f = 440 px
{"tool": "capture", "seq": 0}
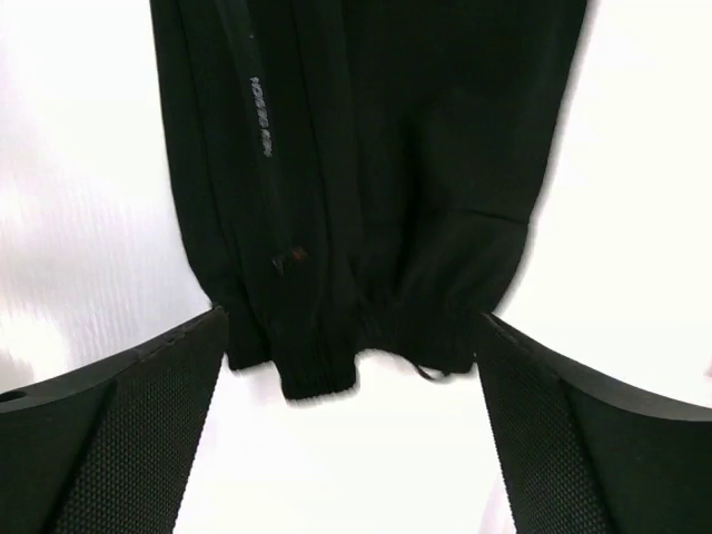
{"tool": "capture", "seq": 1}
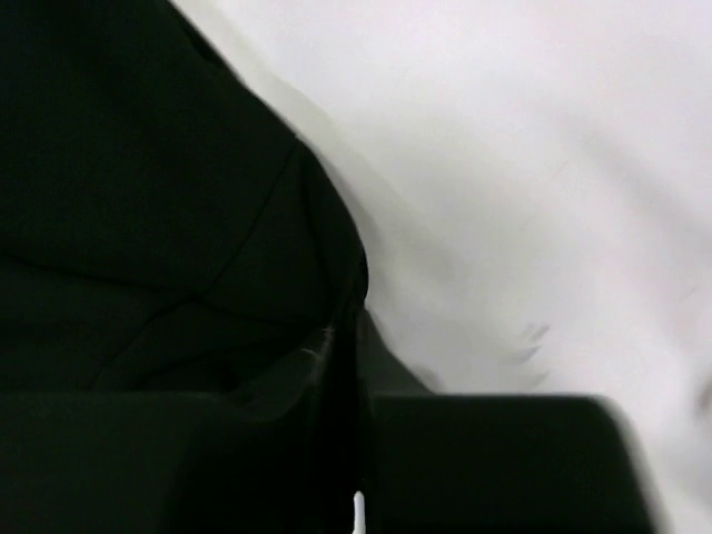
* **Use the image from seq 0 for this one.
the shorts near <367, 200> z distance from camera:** 10 inches
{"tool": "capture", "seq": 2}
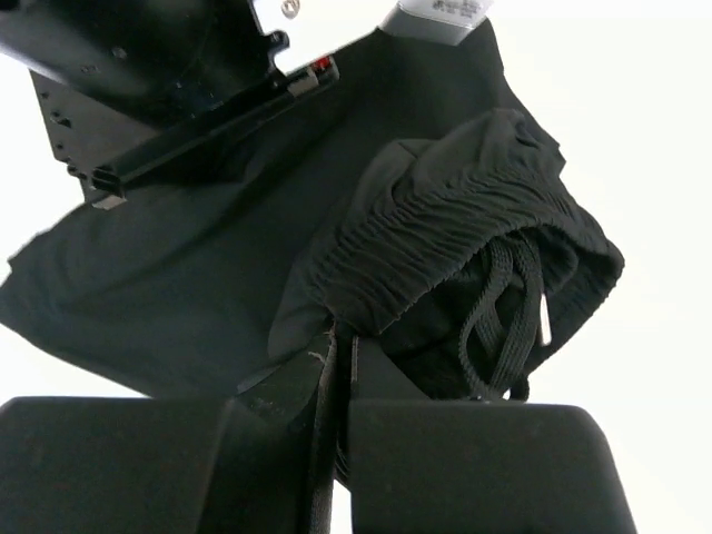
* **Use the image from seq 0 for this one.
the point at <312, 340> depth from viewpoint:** 10 inches
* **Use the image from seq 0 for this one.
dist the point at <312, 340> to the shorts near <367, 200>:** 3 inches
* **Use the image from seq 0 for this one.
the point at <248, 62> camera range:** 8 inches
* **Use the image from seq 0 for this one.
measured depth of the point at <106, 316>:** 9 inches
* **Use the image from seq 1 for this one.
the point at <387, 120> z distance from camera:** 6 inches
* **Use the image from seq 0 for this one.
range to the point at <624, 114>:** 12 inches
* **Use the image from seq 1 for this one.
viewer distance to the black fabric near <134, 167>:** 6 inches
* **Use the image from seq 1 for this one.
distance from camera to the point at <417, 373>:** 7 inches
